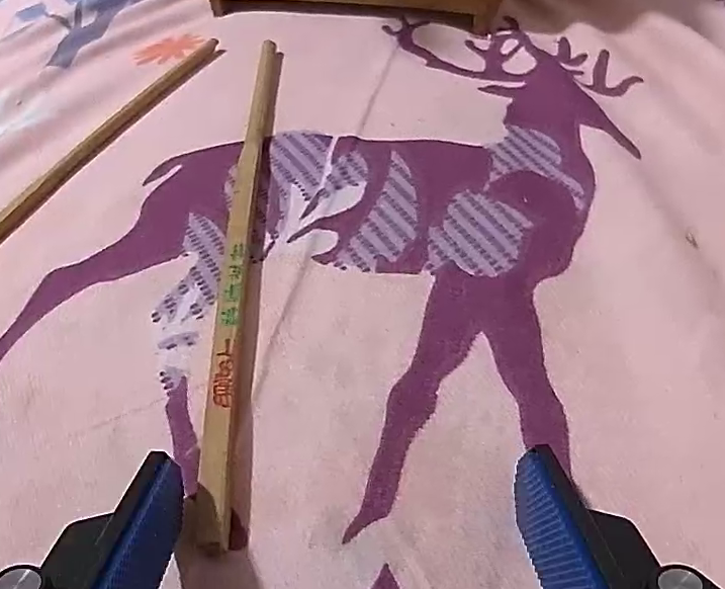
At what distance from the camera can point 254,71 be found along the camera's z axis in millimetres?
236

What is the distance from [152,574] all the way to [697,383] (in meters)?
0.119

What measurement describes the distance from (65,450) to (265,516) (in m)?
0.053

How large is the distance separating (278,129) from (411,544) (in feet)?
0.479

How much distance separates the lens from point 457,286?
0.153m

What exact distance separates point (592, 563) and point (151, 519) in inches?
2.67

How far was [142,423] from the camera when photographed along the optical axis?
13.7 cm

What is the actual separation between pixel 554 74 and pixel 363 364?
0.462ft

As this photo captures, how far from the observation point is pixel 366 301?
154 millimetres

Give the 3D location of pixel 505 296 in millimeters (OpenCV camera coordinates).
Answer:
(35, 0, 150)

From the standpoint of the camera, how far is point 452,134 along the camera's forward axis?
195mm

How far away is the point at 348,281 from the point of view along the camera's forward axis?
0.159 metres

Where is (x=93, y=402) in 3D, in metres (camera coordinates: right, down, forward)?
(-0.066, 0.026, 0.142)

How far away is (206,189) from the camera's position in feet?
0.622

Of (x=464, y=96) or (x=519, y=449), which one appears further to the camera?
(x=464, y=96)

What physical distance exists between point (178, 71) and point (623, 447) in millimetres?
217

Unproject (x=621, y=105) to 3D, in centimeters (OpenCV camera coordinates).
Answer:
(9.0, -6.6, 19.7)

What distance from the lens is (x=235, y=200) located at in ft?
0.599

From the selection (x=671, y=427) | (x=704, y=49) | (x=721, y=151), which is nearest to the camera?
(x=671, y=427)

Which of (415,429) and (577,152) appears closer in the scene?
(415,429)

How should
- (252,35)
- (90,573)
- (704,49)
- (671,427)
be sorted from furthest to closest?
1. (252,35)
2. (704,49)
3. (671,427)
4. (90,573)

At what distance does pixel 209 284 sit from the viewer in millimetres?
163

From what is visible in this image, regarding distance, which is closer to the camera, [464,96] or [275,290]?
[275,290]
